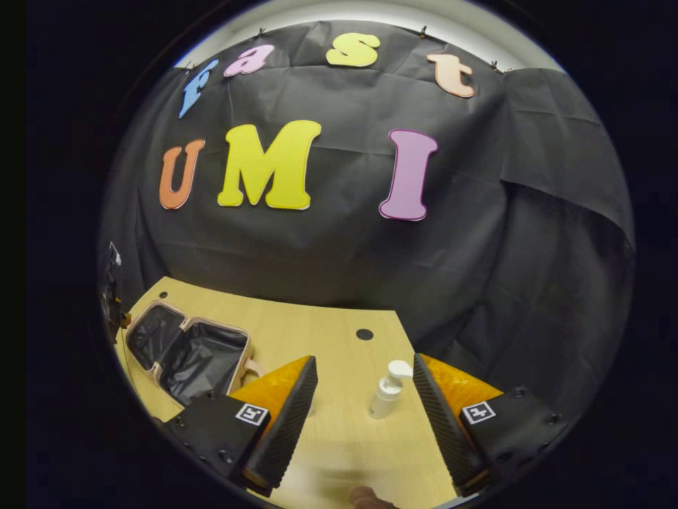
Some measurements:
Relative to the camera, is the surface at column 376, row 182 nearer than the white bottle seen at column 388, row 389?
Nope
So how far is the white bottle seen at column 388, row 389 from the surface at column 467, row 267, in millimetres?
Somewhere around 667 mm.
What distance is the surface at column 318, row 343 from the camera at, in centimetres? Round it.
Roughly 63 cm.
